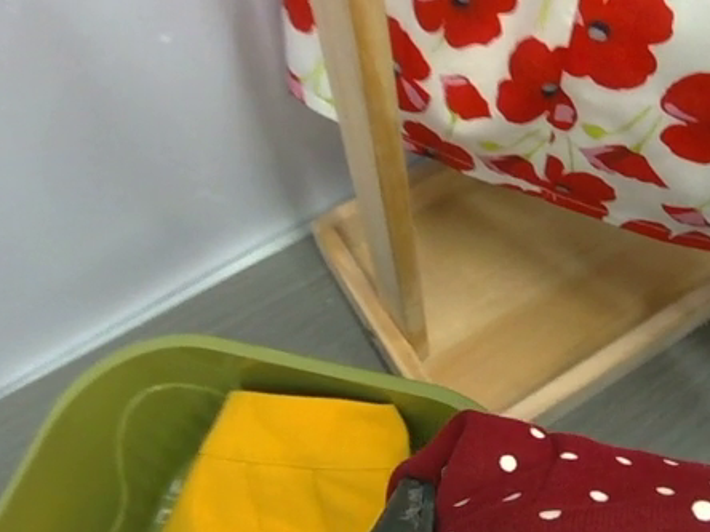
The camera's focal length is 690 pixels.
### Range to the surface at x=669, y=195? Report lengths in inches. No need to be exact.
12 in

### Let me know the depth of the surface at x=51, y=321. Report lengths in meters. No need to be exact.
0.60 m

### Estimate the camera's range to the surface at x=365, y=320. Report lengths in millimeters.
537 mm

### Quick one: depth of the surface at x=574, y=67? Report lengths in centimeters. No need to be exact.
29 cm

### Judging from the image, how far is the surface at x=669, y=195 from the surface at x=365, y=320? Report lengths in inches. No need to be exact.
11 in

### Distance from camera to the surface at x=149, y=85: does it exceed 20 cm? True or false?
True

